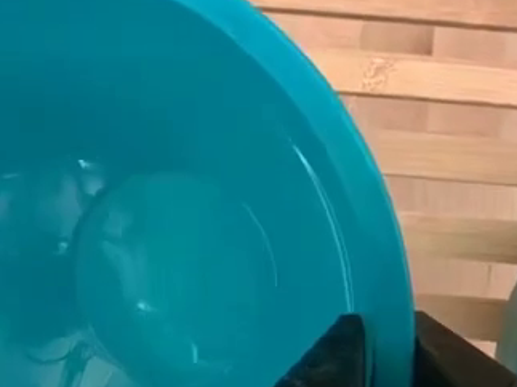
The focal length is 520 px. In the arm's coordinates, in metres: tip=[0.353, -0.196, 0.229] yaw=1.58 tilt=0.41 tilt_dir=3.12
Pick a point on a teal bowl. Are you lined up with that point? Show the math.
Teal bowl: pixel (108, 223)
Spot straight below the gripper: (362, 310)
Error right in the image ≈ -0.070 m
Error up in the image ≈ 0.025 m
Image right, in the arm's axes = (cos(yaw), sin(yaw)) = (cos(1.58), sin(1.58)) = (-0.009, 1.000)
Image up, in the arm's axes = (-sin(yaw), cos(yaw)) = (-1.000, -0.009)
Move = error right × image right + error up × image up = -0.070 × (-0.009, 1.000) + 0.025 × (-1.000, -0.009) = (-0.024, -0.070) m
Target = tip + move = (0.353, -0.196) + (-0.024, -0.070) = (0.329, -0.266) m
Length of the move = √((-0.024)² + (-0.070)²) = 0.074 m
Lined up (within 0.02 m)? 0.074 ≥ 0.02, so no
